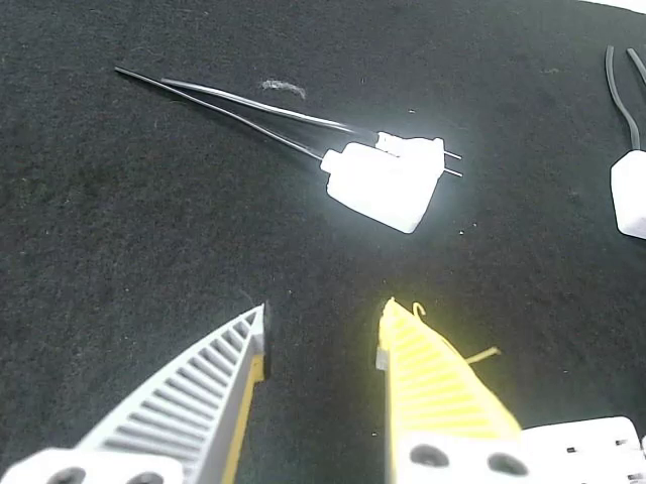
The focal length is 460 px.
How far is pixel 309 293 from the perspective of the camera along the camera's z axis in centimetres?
20.5

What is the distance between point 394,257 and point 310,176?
0.197 feet

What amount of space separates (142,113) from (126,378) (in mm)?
137

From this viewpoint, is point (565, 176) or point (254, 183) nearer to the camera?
point (254, 183)

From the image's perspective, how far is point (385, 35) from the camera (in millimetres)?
308

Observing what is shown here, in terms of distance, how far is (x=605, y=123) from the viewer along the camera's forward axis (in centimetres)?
29.8

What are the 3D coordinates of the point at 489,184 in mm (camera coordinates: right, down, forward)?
(99, -30, 256)

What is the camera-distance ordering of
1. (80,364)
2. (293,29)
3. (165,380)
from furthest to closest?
(293,29)
(80,364)
(165,380)

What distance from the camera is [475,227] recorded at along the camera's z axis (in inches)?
9.42

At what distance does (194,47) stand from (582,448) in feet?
0.90

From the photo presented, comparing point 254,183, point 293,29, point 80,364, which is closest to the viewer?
point 80,364

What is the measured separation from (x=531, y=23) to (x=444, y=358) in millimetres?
327

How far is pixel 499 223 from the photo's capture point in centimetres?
24.3

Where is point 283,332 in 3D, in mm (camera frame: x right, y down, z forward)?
(-12, 40, 194)

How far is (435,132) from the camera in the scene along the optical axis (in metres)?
0.27

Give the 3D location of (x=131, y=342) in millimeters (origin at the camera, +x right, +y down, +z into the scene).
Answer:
(-71, 42, 183)

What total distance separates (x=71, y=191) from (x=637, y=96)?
360mm

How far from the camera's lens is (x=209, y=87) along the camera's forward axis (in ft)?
0.85

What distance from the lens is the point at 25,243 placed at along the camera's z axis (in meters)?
0.20

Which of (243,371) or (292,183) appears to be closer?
(243,371)

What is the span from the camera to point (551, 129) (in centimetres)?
28.7

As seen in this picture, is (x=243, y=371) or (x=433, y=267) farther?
(x=433, y=267)

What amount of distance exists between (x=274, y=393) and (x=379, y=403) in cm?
4.3
